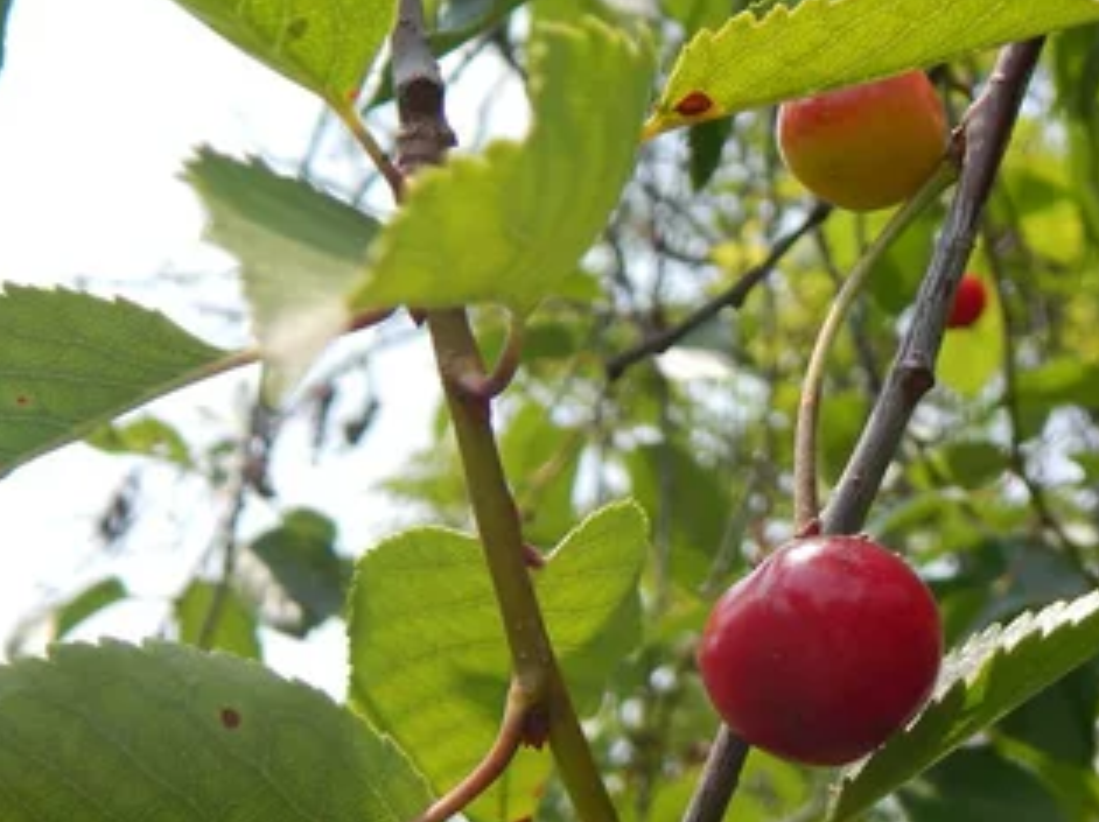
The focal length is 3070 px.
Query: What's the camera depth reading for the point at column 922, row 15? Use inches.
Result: Close to 8.4in.
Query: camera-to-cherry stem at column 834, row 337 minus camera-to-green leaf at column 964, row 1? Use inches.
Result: Around 2.3in deeper.
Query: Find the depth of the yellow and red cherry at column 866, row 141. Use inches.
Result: Somewhere near 11.5in.
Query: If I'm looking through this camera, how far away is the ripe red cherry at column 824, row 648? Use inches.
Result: The depth is 9.4in.
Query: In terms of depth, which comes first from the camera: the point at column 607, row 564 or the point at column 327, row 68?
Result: That's the point at column 327, row 68.
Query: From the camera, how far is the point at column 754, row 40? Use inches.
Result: Close to 8.5in.
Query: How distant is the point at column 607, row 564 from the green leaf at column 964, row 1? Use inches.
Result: Looks like 2.6in.
